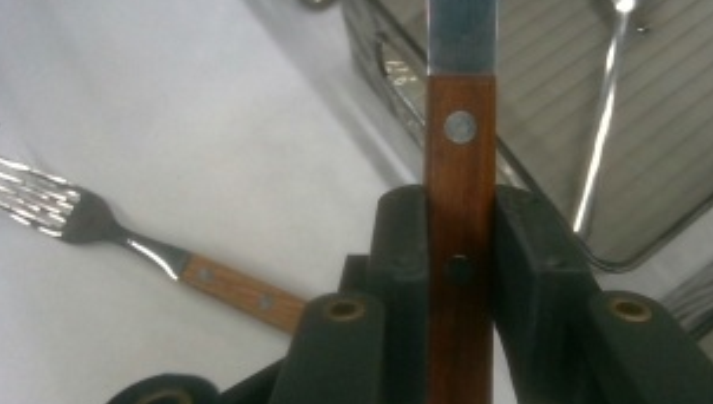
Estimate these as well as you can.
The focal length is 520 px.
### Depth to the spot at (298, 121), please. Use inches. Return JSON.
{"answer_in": 9.8}

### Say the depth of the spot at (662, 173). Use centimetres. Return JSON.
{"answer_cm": 22.1}

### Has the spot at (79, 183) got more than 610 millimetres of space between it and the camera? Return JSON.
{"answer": false}

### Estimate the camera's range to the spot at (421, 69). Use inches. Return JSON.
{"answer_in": 6.7}

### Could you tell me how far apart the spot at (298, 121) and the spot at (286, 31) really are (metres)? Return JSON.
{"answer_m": 0.051}

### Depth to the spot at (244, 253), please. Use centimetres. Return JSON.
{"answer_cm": 23.2}

